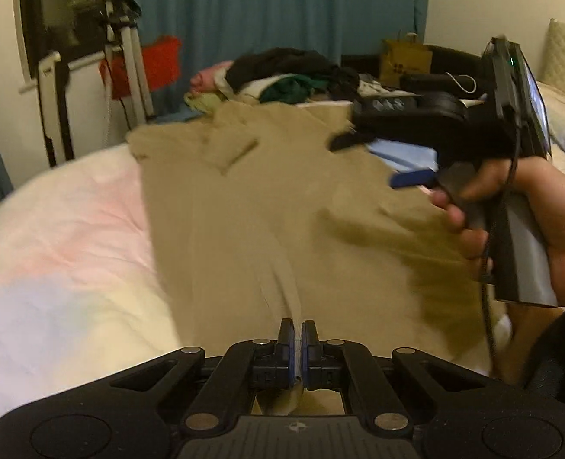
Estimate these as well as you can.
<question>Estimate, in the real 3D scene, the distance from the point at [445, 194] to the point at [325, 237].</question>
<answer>159 mm</answer>
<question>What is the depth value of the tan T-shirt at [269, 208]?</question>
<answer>415 mm</answer>
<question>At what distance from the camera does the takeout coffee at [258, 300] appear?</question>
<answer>I can't answer that: there isn't a takeout coffee in the photo.</answer>
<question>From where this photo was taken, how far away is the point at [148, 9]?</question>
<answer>1126 mm</answer>
